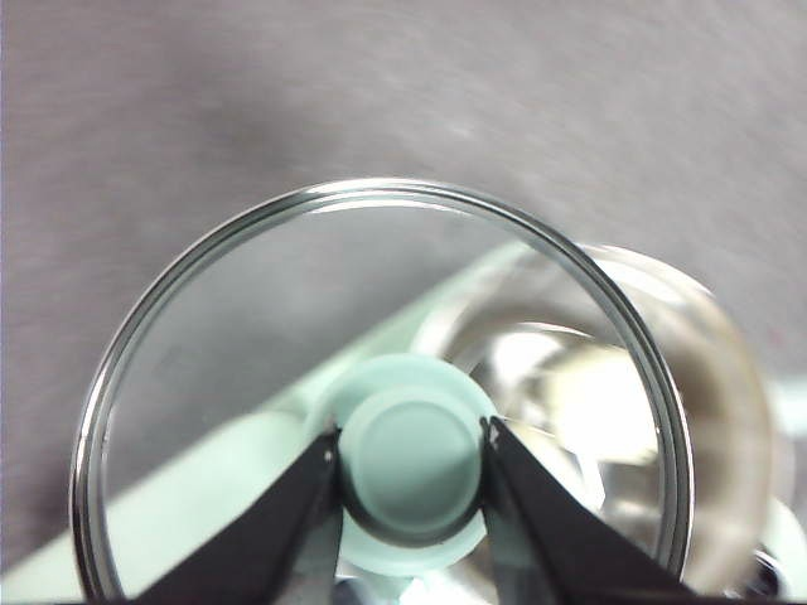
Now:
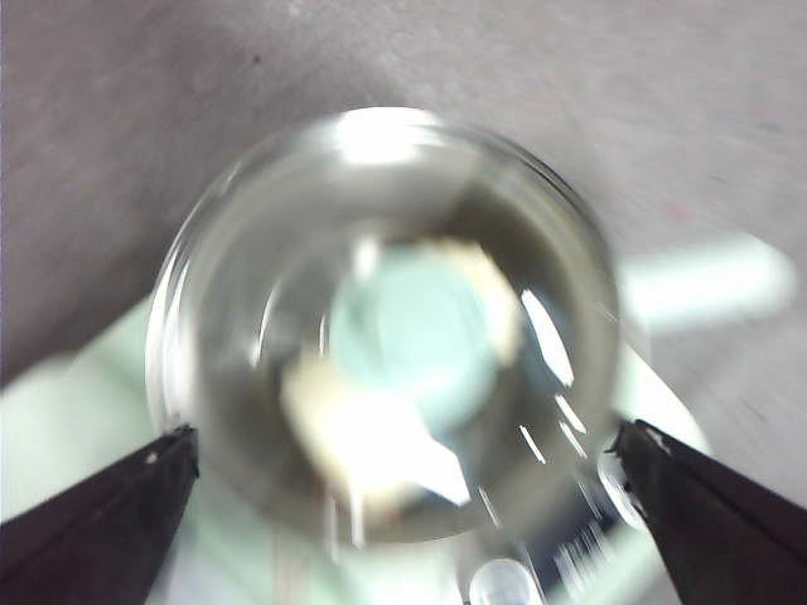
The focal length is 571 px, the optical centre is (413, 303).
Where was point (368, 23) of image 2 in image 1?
[520, 147]
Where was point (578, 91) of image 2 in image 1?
[693, 221]
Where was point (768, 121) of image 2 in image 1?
out of view
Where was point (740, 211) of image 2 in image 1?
out of view
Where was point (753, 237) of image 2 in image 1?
out of view
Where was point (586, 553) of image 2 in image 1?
out of view
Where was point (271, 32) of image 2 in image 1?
[441, 147]
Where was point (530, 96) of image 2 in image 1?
[652, 221]
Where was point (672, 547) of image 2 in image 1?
on the gripper
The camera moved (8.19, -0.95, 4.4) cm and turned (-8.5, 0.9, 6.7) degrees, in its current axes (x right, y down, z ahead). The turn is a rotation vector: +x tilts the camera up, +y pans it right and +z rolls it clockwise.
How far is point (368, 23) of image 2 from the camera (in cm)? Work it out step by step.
Match in image 1: (520, 147)
Lens distortion: small
Without the rotation = (520, 147) rotated by (8.5, -0.9, -6.7) degrees = (491, 40)
Shift in x = 491 - 368 = 123 px
Pixels from centre = 491 - 413 = 78 px
Depth = (focal length * move right - pixels from centre * move ahead) / shift = (571 * 8.19 - 78 * 4.4) / 123 = (4676.49 - 343.2) / 123 = 4333.29 / 123 = 35.2 cm
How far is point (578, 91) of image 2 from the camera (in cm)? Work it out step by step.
Match in image 1: (693, 221)
Lens distortion: small
Without the rotation = (693, 221) rotated by (8.5, -0.9, -6.7) degrees = (675, 100)
Shift in x = 675 - 578 = 97 px
Pixels from centre = 675 - 413 = 262 px
Depth = (focal length * move right - pixels from centre * move ahead) / shift = (571 * 8.19 - 262 * 4.4) / 97 = (4676.49 - 1152.8) / 97 = 3523.69 / 97 = 36.3 cm
